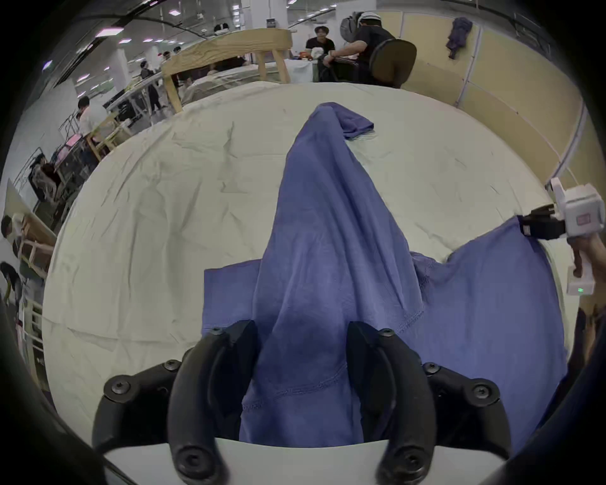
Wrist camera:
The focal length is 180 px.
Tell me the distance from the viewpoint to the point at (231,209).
16.7 cm
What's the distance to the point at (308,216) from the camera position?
17.8 cm
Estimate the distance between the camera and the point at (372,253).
15.9 cm
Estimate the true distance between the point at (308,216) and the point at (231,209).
7.7 cm
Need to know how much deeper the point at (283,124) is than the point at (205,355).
18.5 cm
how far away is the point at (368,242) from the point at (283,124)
24.3 cm
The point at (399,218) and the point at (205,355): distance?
18.9 cm
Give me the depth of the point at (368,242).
16.3 cm
